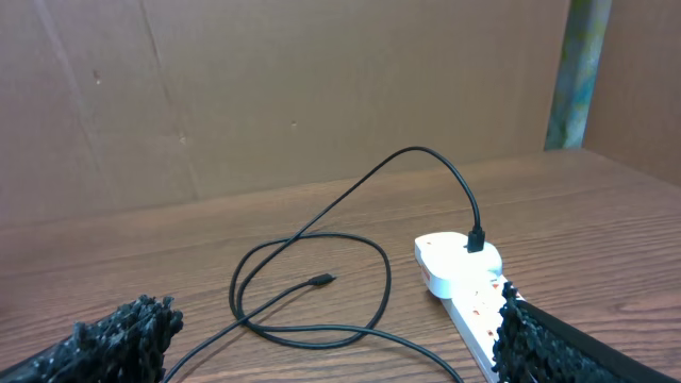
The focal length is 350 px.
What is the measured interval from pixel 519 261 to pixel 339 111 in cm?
36.2

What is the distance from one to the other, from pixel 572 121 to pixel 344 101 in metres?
0.439

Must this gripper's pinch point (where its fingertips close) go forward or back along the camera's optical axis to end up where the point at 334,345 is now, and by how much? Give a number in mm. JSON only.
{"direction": "forward", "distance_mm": 212}

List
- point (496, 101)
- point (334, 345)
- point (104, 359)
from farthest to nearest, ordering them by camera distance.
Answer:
point (496, 101) > point (334, 345) > point (104, 359)

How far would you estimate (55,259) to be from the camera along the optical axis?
495 millimetres

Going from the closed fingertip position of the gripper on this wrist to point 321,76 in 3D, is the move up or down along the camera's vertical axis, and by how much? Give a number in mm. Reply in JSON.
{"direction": "up", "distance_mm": 223}

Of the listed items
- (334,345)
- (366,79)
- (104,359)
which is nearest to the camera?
(104,359)

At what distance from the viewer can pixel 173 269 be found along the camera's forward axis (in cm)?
44.0

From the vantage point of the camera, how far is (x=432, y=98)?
0.603 meters

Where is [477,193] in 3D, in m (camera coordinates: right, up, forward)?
(0.218, -0.005, 0.536)

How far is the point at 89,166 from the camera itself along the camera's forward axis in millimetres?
589

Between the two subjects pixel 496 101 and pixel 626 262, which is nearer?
pixel 626 262

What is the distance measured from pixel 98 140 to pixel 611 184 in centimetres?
82.2

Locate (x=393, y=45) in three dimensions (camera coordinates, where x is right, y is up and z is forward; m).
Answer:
(0.091, 0.236, 0.561)

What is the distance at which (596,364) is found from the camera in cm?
6.2

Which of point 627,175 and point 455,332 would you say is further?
point 627,175

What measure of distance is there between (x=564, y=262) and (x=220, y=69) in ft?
1.777

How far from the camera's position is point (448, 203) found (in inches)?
20.23

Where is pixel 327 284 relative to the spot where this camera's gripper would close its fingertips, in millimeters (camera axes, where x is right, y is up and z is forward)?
(-11, -70, 289)

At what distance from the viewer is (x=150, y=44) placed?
0.525 m

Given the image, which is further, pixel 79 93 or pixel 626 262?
pixel 79 93

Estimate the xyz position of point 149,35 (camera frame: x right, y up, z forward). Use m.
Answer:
(-0.286, 0.235, 0.521)

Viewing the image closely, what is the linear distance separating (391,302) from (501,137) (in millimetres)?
445

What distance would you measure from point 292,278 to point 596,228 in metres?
0.378

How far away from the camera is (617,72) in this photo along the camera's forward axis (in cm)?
57.1

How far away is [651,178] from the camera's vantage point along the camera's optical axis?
1.720ft

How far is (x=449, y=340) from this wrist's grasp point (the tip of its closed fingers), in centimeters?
24.7
